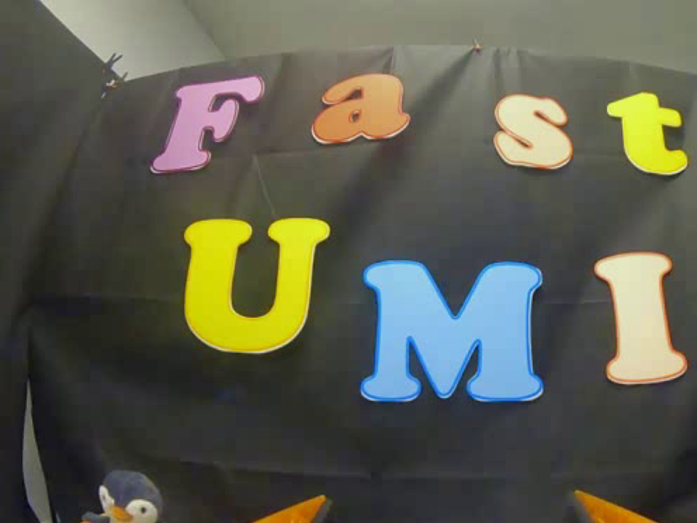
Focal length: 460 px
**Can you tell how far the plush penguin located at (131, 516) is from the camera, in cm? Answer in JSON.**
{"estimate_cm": 53.3}

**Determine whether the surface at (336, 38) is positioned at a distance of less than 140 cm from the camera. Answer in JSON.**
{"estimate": false}

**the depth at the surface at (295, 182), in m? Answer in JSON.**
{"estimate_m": 1.041}

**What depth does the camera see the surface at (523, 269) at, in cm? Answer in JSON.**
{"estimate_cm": 86.7}

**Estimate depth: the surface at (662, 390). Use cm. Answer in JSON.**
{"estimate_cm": 70.7}

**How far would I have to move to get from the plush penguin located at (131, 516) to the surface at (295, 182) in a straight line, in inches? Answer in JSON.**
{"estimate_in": 32.6}

